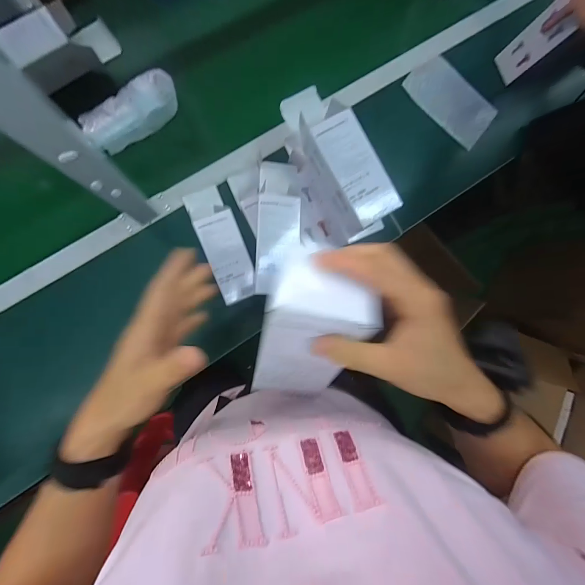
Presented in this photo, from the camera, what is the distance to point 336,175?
1.444 ft

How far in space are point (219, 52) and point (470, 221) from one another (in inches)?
33.32

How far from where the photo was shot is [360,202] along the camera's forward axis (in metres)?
0.443

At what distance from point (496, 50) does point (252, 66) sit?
558 millimetres

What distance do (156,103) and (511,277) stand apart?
179.0 cm

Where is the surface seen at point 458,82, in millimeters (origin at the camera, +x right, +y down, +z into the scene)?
(356, -451, 649)

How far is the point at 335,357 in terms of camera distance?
0.710ft

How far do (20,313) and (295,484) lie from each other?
651 mm

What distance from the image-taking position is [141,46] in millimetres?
616

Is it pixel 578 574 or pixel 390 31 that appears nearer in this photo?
pixel 578 574

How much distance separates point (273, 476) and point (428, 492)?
0.101 m

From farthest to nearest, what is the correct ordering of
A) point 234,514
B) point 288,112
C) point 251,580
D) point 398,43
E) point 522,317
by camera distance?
point 522,317
point 398,43
point 288,112
point 234,514
point 251,580

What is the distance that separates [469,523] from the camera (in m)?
0.180

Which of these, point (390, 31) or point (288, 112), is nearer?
point (288, 112)

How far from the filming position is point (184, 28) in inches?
25.54

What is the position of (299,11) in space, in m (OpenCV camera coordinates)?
(0.017, -0.638, 0.686)

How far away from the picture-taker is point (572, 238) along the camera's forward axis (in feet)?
4.214

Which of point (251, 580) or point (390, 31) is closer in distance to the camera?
point (251, 580)

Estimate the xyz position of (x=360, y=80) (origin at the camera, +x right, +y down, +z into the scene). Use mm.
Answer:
(153, -478, 681)

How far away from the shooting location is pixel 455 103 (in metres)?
0.652

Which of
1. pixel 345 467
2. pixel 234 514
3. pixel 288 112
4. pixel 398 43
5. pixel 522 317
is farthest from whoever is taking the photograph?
pixel 522 317

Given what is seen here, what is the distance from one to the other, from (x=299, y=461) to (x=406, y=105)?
750 millimetres

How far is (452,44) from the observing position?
67.8cm
